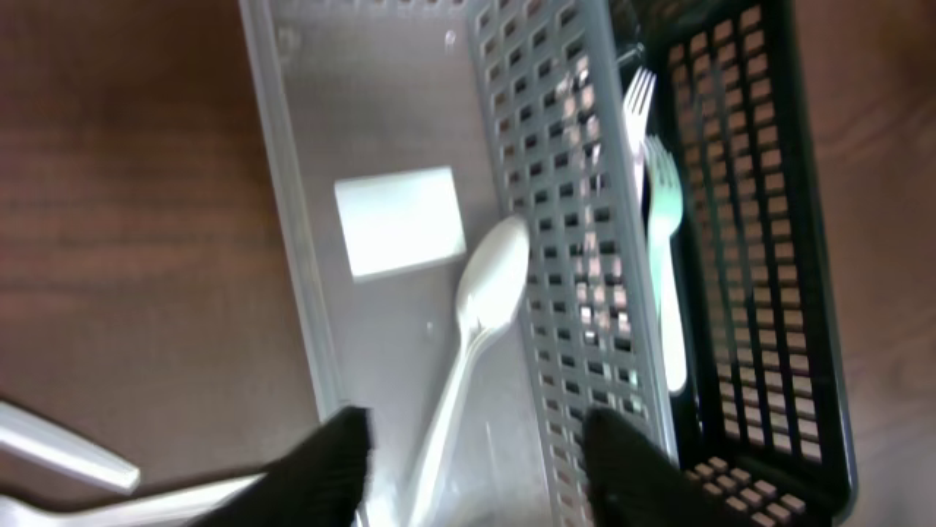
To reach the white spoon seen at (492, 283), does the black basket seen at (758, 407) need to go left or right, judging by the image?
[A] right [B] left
B
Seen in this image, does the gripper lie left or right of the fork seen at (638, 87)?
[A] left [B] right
A
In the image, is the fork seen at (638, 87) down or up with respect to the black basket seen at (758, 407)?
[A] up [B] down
A
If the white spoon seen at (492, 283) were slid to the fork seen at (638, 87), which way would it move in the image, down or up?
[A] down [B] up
B
